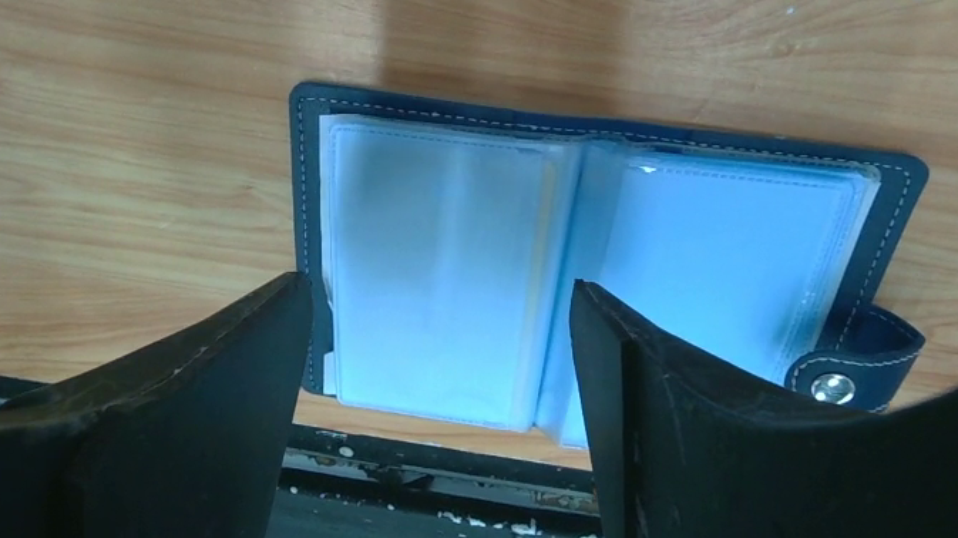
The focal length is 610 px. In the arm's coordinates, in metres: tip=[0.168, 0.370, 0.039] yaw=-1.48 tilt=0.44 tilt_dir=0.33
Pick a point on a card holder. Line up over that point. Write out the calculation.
Card holder: pixel (470, 204)
Spot straight below the gripper: (448, 253)
Gap right in the picture ~ 0.005 m
Gap up in the picture ~ 0.015 m
Picture right, in the arm's axes = (cos(yaw), sin(yaw)) = (cos(-1.48), sin(-1.48)) = (0.091, -0.996)
Picture up, in the arm's axes = (-sin(yaw), cos(yaw)) = (0.996, 0.091)
Move = gap right * picture right + gap up * picture up = 0.005 * (0.091, -0.996) + 0.015 * (0.996, 0.091) = (0.015, -0.004) m
Goal = tip + move = (0.168, 0.370) + (0.015, -0.004) = (0.183, 0.366) m
Length of the move = sqrt(0.015**2 + (-0.004)**2) = 0.016 m
Lined up to begin with (within 0.02 m)? 0.016 < 0.02, so yes
